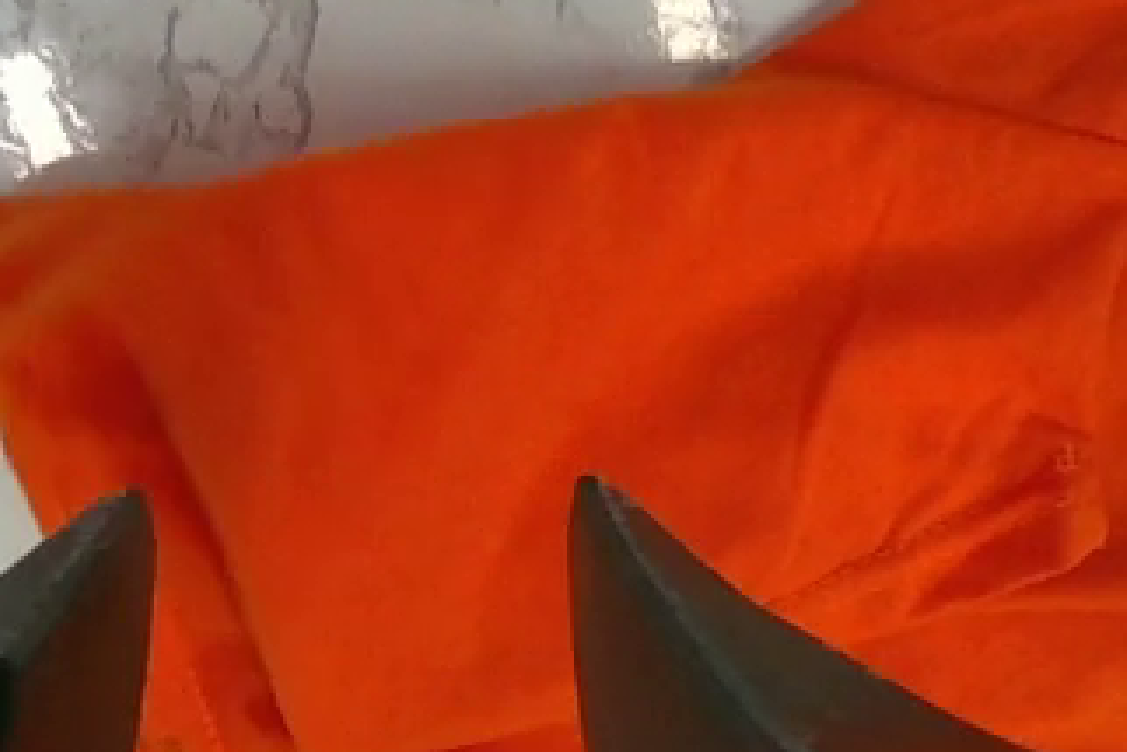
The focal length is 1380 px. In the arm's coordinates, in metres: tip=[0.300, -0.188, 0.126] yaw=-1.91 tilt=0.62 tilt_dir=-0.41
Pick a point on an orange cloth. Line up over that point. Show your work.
Orange cloth: at (1023, 327)
Going straight down, the gripper lands at: (333, 327)
Error right in the picture ≈ 0.122 m
Error up in the picture ≈ -0.004 m
Picture right, in the arm's axes = (cos(yaw), sin(yaw)) = (cos(-1.91), sin(-1.91)) = (-0.333, -0.943)
Picture up, in the arm's axes = (-sin(yaw), cos(yaw)) = (0.943, -0.333)
Move = error right × picture right + error up × picture up = 0.122 × (-0.333, -0.943) + (-0.004) × (0.943, -0.333) = (-0.044, -0.114) m
Target = tip + move = (0.300, -0.188) + (-0.044, -0.114) = (0.256, -0.302) m
Distance to move = √((-0.044)² + (-0.114)²) = 0.122 m
Lined up before the move (within 0.02 m)? 0.122 ≥ 0.02, so no
